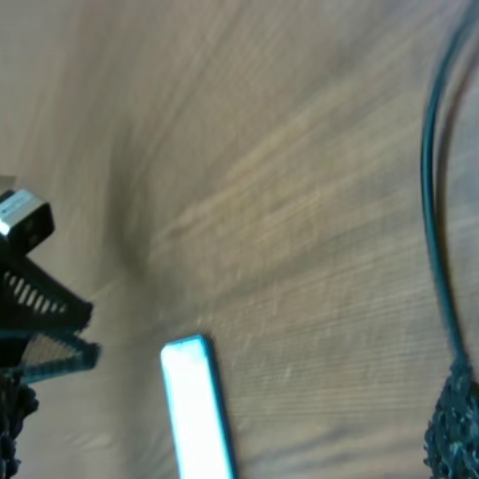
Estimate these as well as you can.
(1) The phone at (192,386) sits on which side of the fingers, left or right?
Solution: left
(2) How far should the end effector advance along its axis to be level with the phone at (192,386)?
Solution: 183 millimetres
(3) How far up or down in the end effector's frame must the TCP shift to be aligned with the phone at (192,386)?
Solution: 172 millimetres down
